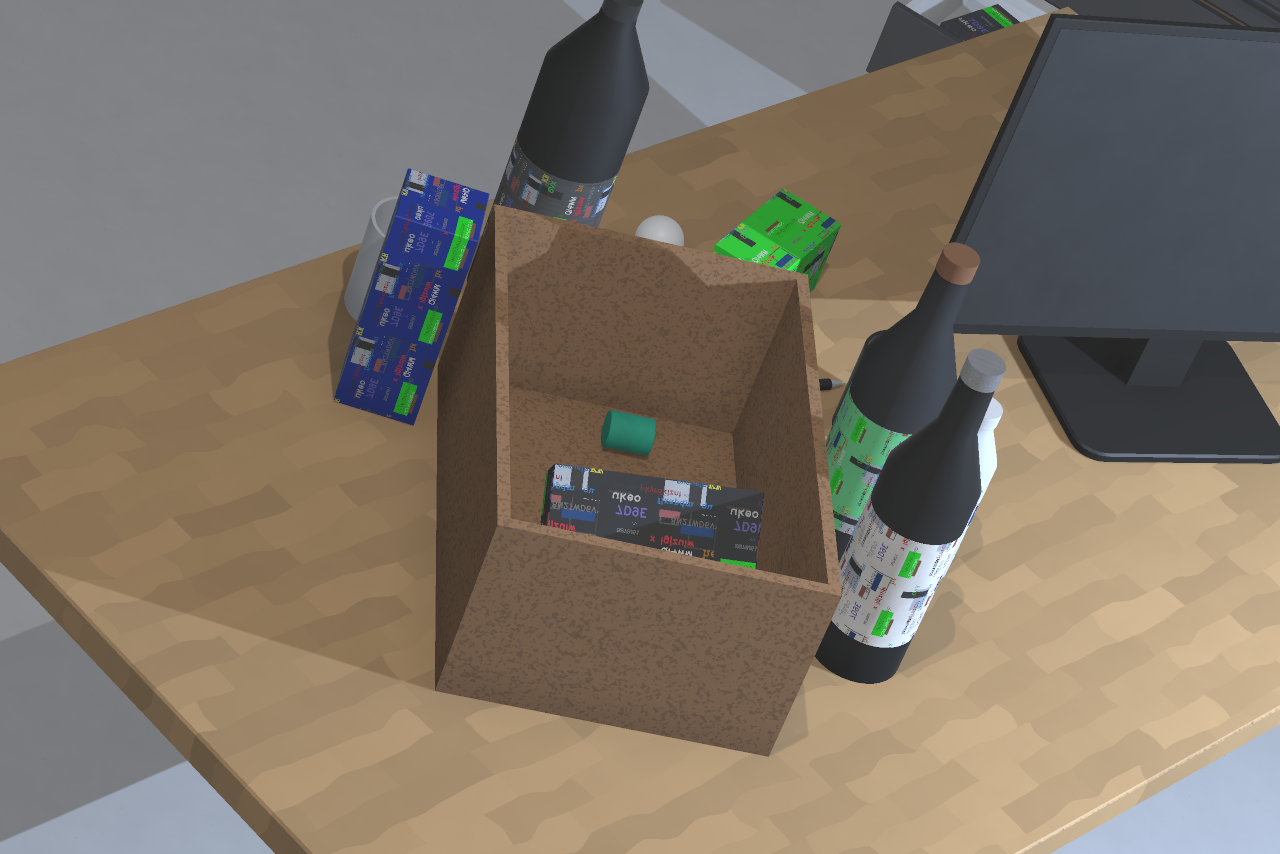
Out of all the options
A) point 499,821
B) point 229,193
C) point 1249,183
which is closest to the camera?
point 499,821

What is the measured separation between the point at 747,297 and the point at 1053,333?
0.34 m

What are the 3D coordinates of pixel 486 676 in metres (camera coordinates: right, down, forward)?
(-0.113, 0.184, 2.927)

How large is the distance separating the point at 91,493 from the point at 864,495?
1.990 feet

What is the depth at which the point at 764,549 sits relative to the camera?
309.0 cm

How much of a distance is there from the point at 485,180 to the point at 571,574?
184.7 centimetres

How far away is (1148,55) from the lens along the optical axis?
10.471 ft

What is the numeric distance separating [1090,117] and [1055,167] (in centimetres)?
5.4

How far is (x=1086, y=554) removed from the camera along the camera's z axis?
329.5 centimetres

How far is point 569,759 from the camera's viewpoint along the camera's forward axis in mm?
2922

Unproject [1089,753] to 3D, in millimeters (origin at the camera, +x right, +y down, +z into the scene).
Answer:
(351, 255, 3105)

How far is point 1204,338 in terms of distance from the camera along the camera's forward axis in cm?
345.2

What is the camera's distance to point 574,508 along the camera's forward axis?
9.668 ft

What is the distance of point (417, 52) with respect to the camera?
15.817 feet

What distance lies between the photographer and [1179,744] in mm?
3146

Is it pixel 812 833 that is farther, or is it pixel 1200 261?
pixel 1200 261

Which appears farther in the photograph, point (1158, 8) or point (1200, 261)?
point (1158, 8)
